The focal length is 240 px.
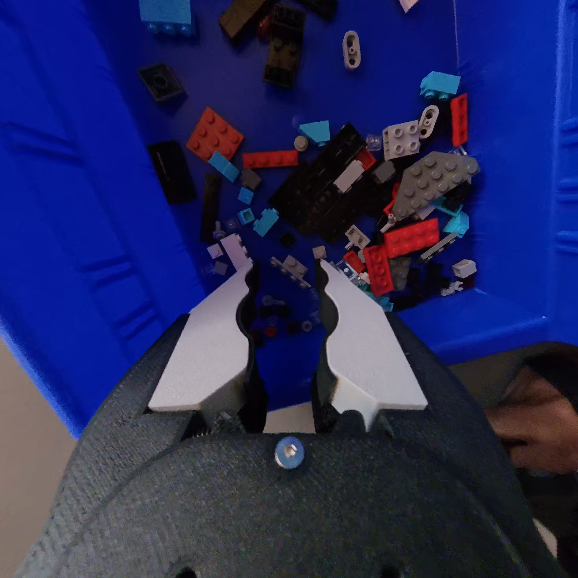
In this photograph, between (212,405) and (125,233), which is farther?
(125,233)

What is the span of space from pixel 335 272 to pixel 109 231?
0.334 feet

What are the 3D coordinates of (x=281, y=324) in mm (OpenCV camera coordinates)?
(-5, 26, 178)

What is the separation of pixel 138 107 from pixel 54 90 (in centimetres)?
4.7

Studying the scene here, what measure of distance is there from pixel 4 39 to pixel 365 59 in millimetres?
153

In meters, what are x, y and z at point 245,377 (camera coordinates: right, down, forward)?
(-0.013, 0.026, 0.071)

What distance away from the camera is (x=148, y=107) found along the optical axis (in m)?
0.14

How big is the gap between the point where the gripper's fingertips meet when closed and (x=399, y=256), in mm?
75

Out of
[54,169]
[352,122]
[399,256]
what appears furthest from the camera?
[399,256]

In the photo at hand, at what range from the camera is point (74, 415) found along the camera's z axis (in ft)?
0.24

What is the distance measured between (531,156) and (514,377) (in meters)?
0.17

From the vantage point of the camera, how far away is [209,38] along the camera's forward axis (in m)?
0.13

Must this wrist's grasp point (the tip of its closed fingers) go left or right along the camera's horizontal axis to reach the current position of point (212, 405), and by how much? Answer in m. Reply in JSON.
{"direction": "left", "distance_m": 0.021}

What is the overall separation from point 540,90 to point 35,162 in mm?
199

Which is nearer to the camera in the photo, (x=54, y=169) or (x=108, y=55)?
(x=54, y=169)

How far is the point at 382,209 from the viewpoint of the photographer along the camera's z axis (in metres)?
0.15

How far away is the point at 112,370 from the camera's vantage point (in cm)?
9.0

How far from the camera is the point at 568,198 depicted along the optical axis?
10.6 centimetres

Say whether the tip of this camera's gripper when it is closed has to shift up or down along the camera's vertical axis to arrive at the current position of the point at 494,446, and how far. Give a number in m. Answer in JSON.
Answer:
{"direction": "down", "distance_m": 0.052}

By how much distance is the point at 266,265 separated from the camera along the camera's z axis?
0.16 metres

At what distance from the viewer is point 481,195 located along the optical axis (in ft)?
0.48

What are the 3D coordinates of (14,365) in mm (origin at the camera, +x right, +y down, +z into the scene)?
(-203, 56, 180)

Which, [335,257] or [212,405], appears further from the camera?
[335,257]

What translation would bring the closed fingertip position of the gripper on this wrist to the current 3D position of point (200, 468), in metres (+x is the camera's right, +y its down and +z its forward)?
(-0.018, 0.052, -0.104)

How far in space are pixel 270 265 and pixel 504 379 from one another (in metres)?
0.22

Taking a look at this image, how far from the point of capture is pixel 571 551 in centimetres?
13.9

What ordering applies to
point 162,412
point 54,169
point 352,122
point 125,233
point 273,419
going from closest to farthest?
point 162,412, point 54,169, point 125,233, point 352,122, point 273,419
